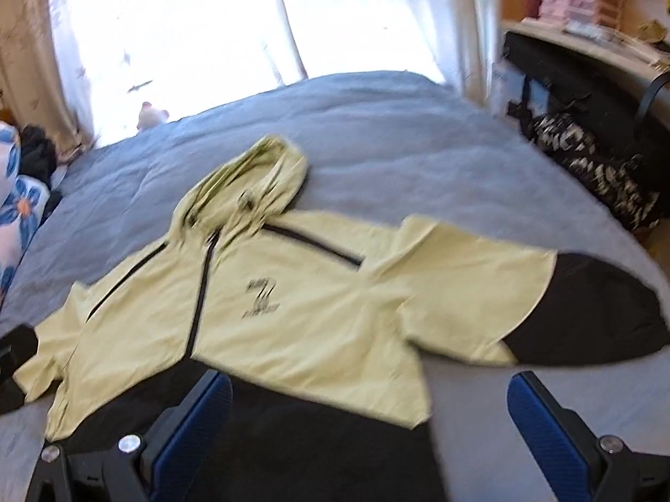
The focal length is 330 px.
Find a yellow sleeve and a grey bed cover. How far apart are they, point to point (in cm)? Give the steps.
Yellow sleeve: pixel (469, 288), depth ≈ 40.8 cm
Grey bed cover: pixel (394, 147), depth ≈ 67.9 cm
Offset in the image plane ≈ 30.3 cm
Depth offset = 67.9 - 40.8 = 27.1 cm
Total distance = sqrt(offset in the image plane^2 + depth offset^2) = sqrt(30.3^2 + 27.1^2) = 40.7 cm
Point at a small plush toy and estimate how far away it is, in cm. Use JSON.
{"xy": [151, 117], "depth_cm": 109.2}
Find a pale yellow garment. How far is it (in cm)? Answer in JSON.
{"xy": [304, 323], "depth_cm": 38.9}
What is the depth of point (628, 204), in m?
0.67
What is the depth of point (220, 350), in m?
0.37
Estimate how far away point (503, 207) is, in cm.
51.6
